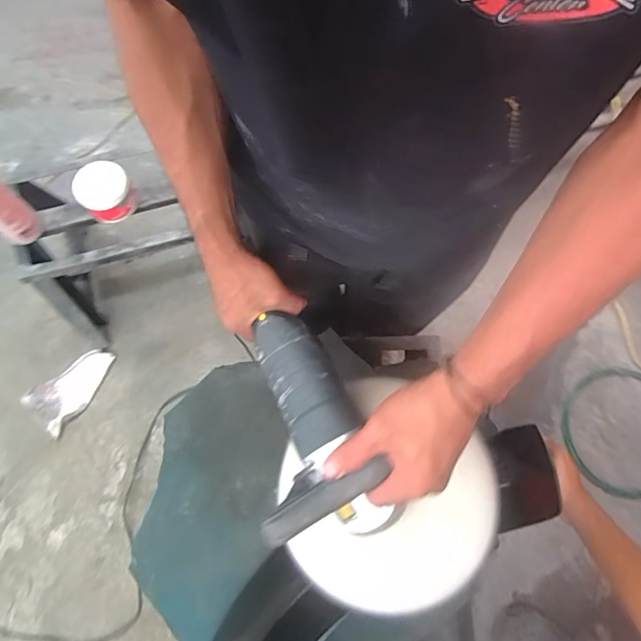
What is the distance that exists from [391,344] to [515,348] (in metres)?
0.478

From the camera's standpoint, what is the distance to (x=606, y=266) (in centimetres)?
29.7

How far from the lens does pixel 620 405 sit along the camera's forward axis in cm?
124.5

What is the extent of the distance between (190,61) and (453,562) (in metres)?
0.544

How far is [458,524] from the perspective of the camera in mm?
499

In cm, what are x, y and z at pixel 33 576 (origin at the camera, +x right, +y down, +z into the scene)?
(-63.9, 56.9, 102.6)

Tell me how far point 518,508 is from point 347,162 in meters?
0.523

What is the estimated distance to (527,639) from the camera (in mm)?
1014

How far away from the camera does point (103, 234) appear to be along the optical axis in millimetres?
1304

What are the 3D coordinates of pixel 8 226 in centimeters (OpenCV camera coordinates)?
(-59.8, -18.1, 88.5)

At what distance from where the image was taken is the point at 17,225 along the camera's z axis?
0.909m

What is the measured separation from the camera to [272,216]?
51.8cm

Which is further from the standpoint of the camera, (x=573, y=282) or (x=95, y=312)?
(x=95, y=312)

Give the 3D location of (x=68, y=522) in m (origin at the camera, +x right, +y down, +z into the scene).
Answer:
(-0.591, 0.474, 1.080)

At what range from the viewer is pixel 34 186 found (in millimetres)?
1051

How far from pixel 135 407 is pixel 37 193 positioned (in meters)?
0.563

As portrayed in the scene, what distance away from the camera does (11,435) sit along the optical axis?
3.755ft

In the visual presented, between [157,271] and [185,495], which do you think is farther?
[157,271]

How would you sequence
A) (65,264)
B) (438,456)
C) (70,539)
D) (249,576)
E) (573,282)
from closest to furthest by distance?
(573,282) < (438,456) < (249,576) < (65,264) < (70,539)

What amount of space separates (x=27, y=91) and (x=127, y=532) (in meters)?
1.295

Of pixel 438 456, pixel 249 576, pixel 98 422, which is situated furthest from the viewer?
pixel 98 422

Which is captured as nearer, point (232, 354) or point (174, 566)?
point (174, 566)

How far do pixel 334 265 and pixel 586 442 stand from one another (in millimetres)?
973
